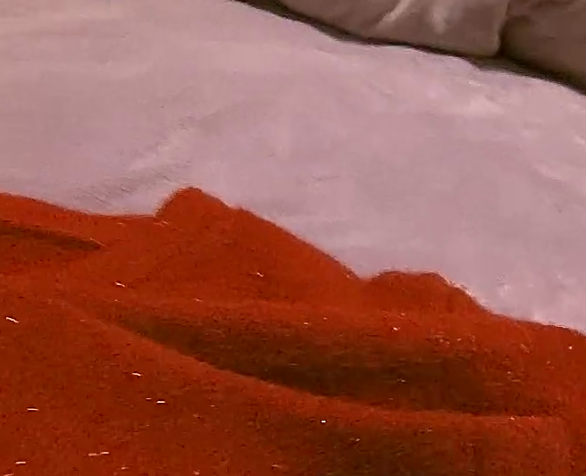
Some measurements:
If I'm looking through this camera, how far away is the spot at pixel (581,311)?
272 mm.
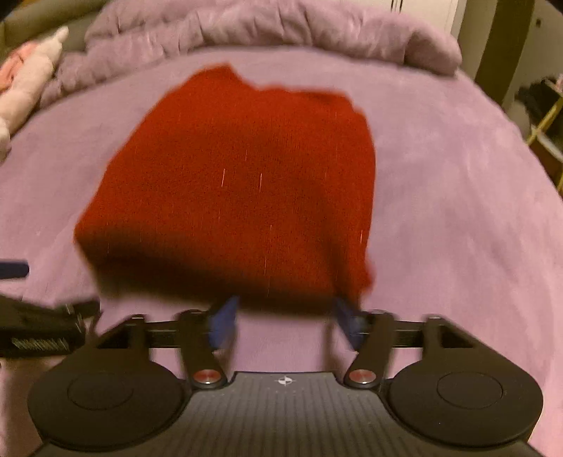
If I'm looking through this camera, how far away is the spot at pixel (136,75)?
533 mm.
